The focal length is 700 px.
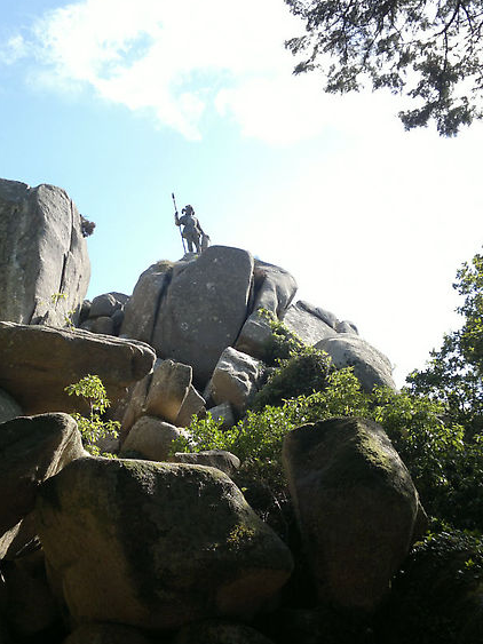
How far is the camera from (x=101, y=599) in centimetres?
491

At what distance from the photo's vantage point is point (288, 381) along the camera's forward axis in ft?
55.2

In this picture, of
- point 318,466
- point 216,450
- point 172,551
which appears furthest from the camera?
point 216,450

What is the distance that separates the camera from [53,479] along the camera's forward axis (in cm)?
519

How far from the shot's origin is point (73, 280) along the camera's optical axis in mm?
21975

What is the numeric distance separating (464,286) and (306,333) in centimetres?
1457

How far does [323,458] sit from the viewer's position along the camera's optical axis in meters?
6.08

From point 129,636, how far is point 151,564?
543 mm

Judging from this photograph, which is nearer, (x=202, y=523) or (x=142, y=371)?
(x=202, y=523)

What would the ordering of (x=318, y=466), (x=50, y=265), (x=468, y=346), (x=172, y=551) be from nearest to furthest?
(x=172, y=551) → (x=318, y=466) → (x=468, y=346) → (x=50, y=265)

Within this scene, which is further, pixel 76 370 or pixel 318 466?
pixel 76 370

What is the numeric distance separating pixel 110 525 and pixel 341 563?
186cm

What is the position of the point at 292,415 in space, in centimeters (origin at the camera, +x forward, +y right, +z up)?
(852, 62, -115)

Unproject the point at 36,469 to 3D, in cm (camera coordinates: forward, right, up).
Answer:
(540, -162, -116)

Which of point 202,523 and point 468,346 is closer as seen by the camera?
point 202,523

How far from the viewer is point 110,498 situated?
4949 mm

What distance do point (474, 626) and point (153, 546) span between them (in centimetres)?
229

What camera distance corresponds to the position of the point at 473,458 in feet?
24.3

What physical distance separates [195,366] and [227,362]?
298cm

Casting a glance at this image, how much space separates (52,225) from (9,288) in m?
2.74

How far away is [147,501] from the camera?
4997 mm

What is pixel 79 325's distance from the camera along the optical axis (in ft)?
84.2

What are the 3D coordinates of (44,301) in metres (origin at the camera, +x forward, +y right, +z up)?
(19.62, -5.55, 0.57)
